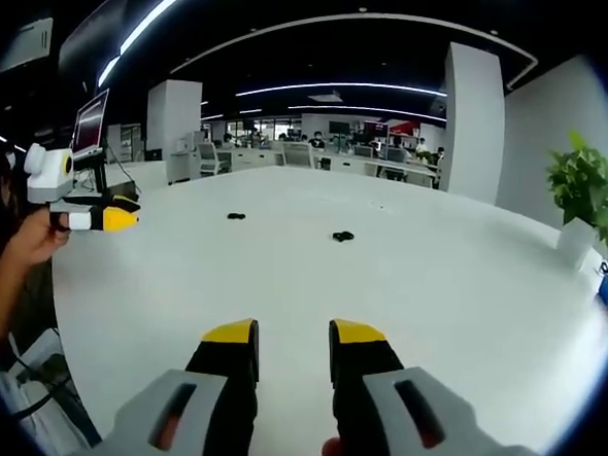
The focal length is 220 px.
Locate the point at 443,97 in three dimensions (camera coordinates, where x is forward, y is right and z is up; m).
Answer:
(3.350, 3.014, 2.785)

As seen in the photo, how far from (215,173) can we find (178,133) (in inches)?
71.56

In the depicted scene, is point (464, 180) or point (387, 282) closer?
point (387, 282)

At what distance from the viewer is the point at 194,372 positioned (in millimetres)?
57

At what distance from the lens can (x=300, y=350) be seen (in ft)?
0.48

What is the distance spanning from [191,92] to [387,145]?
4283mm

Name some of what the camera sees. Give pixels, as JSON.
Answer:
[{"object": "monitor", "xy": [89, 121]}, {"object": "plant", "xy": [585, 194]}]

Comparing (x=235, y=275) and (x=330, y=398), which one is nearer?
(x=330, y=398)

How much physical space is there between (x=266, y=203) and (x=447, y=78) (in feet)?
9.24

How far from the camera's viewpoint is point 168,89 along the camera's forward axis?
3199 millimetres

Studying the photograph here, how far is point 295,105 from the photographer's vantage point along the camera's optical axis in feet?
15.49

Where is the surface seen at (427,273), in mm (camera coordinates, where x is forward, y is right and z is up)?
(248, 160, -58)

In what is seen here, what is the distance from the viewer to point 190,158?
3.41 meters

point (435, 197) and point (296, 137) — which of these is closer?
point (435, 197)

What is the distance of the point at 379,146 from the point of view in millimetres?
4113

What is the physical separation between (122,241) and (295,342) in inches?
12.90

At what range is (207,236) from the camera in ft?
1.04

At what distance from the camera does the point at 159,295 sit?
0.590 ft
